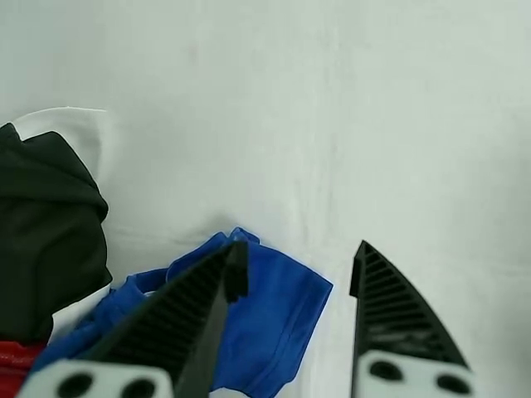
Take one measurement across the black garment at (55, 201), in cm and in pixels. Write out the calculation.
Physical span ≈ 12.0 cm
Edge pixels: (55, 133), (55, 311)
Apparent span = 311 − 133 = 178 px
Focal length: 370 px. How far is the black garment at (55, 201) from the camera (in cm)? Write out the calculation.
Depth = focal length × physical span ÷ apparent span = 370 × 12.0 ÷ 178 = 24.9 cm
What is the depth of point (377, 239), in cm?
27.4
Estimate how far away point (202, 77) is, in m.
0.300
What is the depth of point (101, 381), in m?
0.075
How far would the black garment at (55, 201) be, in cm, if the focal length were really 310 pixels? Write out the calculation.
Depth = focal length × physical span ÷ apparent span = 310 × 12.0 ÷ 178 = 20.9 cm
